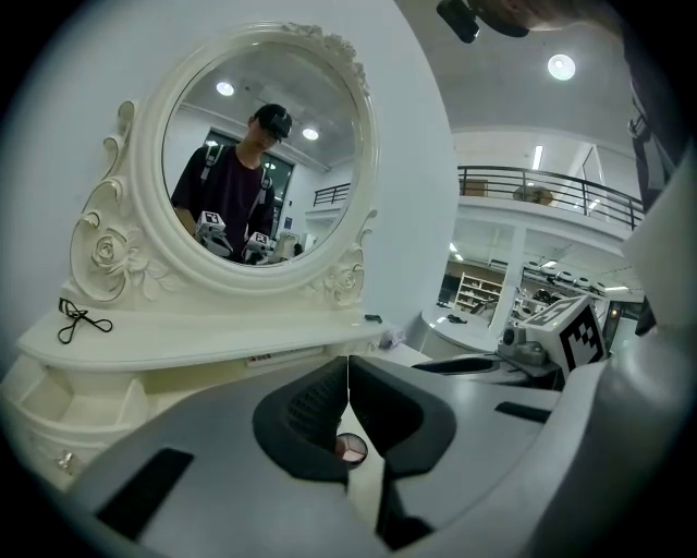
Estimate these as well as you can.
the depth at the spot at pixel (468, 254)? -> The estimated depth of the spot at pixel (468, 254) from the camera is 148.7 inches.
Depth to the spot at pixel (390, 191), please. -> The spot at pixel (390, 191) is at a depth of 21.0 inches.
Checking: how far is the spot at pixel (274, 269) from my camera right now? -> The spot at pixel (274, 269) lies at roughly 12.7 inches from the camera.
Where along the depth axis is the spot at pixel (417, 247), counting from the camera? -> In camera coordinates, the spot at pixel (417, 247) has a depth of 32.7 inches.
What distance separates the spot at pixel (488, 331) from the spot at pixel (390, 191)? -> In the real scene, the spot at pixel (488, 331) and the spot at pixel (390, 191) are separated by 48.6 inches, point to point.
Between the spot at pixel (488, 331) and the spot at pixel (224, 270), which is further from where the shot was taken? -> Seen from the camera, of the spot at pixel (224, 270) and the spot at pixel (488, 331) the further one is the spot at pixel (488, 331).
Is the spot at pixel (322, 290) less than 10 inches from the camera? -> Nope.
